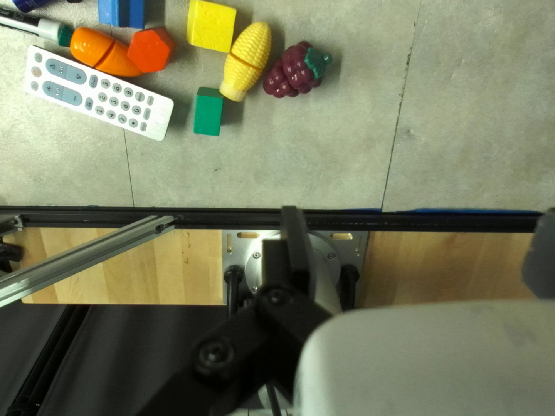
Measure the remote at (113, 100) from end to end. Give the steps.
Real size ~ 14.8 cm
Opposite edges: (26, 67), (168, 121)
Size in the image = sqrt((168 - 26)**2 + (121 - 67)**2) = 152 px
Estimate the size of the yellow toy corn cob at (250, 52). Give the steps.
Real size ~ 7.8 cm
Opposite edges: (227, 97), (265, 23)
Size in the image = sqrt((265 - 227)**2 + (97 - 23)**2) = 83 px
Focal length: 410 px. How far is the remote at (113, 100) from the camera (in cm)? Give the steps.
Distance from the camera = focal length * real size / size in the image = 410 * 14.8 / 152 = 39.9 cm
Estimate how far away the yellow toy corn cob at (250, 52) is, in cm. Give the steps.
Distance from the camera = focal length * real size / size in the image = 410 * 7.8 / 83 = 38.5 cm
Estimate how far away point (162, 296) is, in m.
0.58
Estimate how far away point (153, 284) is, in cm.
56.9
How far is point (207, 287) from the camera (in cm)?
57.2
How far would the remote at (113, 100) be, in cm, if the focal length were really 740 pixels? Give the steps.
Distance from the camera = focal length * real size / size in the image = 740 * 14.8 / 152 = 72.1 cm
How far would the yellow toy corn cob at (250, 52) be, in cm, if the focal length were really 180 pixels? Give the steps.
Distance from the camera = focal length * real size / size in the image = 180 * 7.8 / 83 = 16.9 cm
